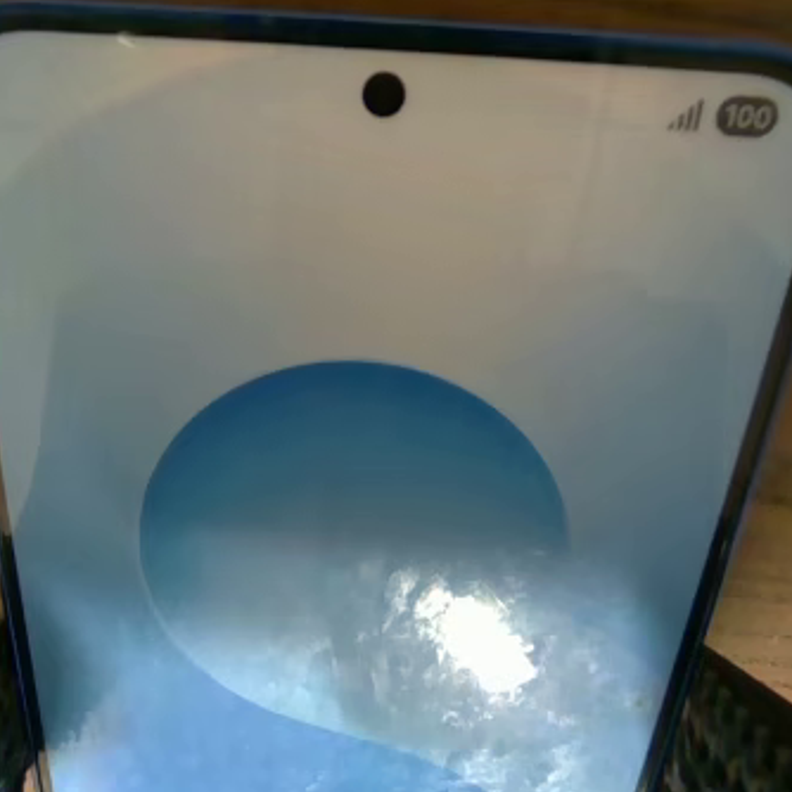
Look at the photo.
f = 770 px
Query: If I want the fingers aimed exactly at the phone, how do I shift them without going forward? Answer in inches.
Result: 0.1 inches right, then 2.2 inches up
